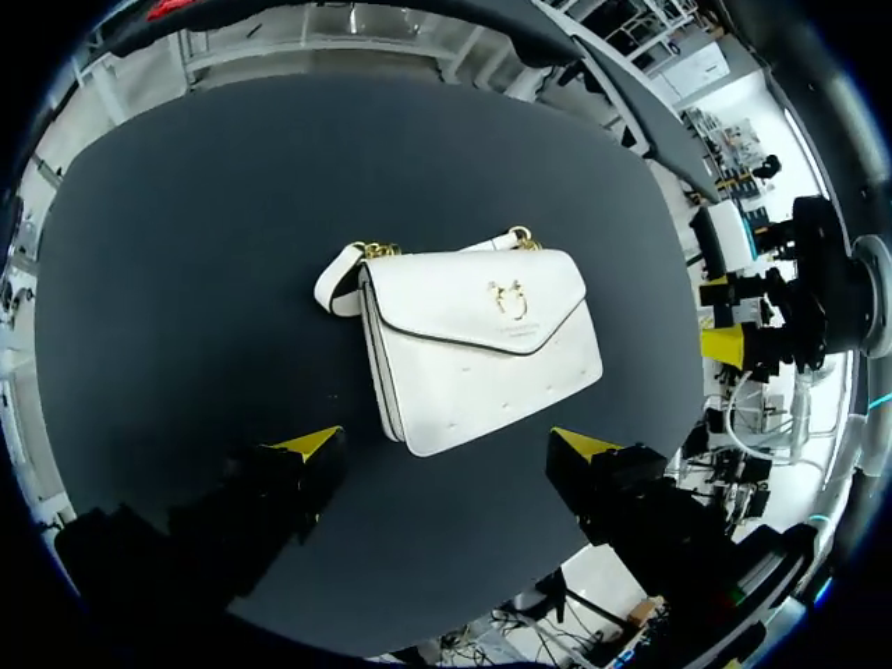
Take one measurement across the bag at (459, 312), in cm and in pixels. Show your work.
Physical size ≈ 13.5 cm
Edge pixels: (433, 253), (509, 422)
Size in pixels = √((509 - 433)² + (422 - 253)²) = 185 px
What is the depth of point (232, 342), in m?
0.19
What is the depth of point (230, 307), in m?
0.19
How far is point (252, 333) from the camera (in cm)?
19.4
